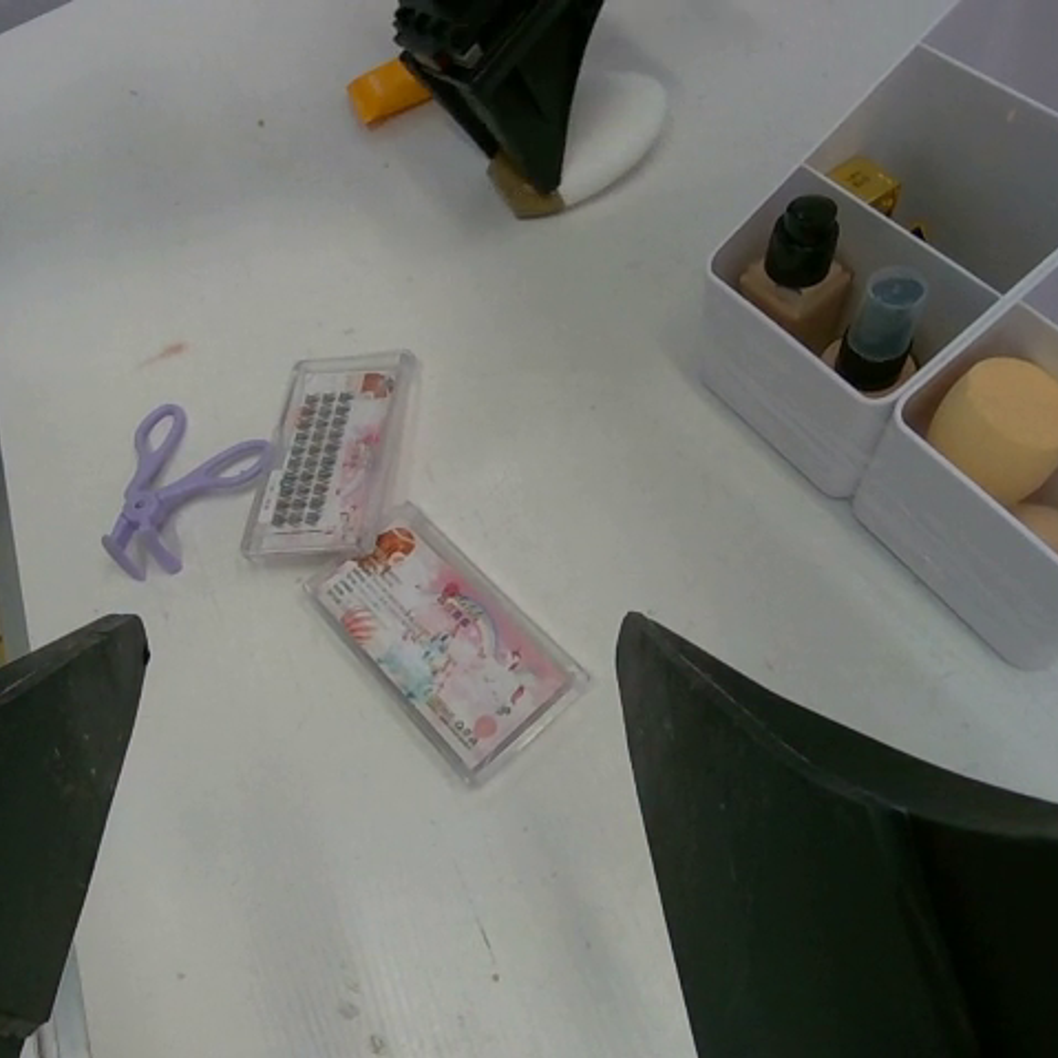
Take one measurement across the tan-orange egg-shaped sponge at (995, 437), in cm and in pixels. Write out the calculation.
Actual size: about 4.2 cm
Edges: (966, 473), (1048, 374)
Size in pixels = sqrt((1048 - 966)^2 + (473 - 374)^2) = 129 px
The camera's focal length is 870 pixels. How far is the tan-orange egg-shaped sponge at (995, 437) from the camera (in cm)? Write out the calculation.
Distance from the camera = focal length * actual size / size in pixels = 870 * 4.2 / 129 = 28.3 cm
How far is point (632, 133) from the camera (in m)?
0.466
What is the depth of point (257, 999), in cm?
32.1
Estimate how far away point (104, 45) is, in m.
0.645
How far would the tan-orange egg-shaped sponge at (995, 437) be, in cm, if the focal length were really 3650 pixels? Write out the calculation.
Distance from the camera = focal length * actual size / size in pixels = 3650 * 4.2 / 129 = 118.8 cm
